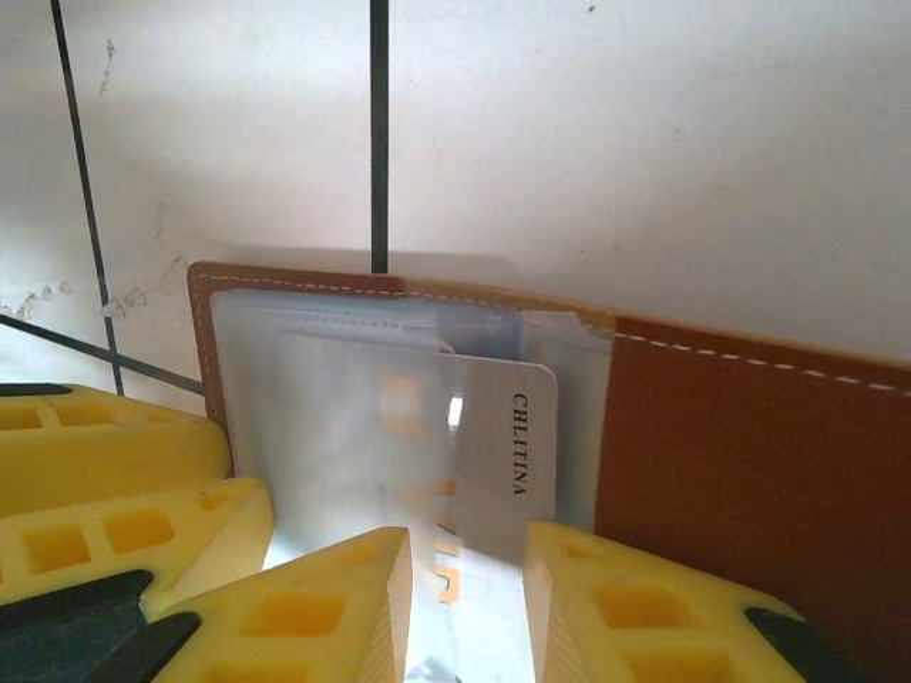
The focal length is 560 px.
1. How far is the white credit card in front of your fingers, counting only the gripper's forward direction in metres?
It's 0.011 meters.
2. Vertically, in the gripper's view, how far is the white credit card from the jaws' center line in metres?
0.015 meters up in the wrist view.
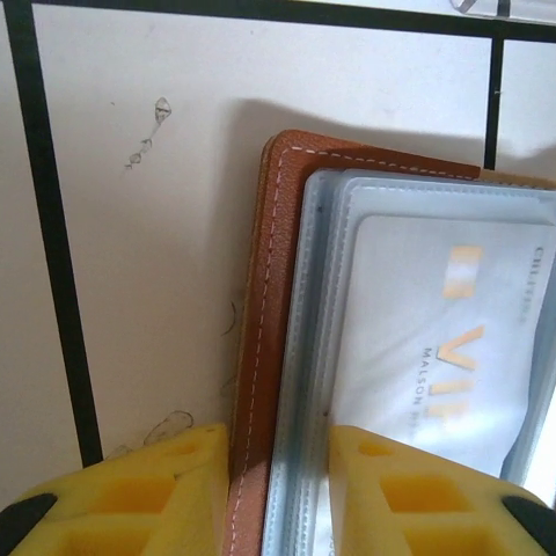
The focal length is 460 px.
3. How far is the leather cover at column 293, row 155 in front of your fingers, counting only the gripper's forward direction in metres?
It's 0.013 meters.
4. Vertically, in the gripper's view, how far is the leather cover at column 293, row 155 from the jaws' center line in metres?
0.056 meters up in the wrist view.
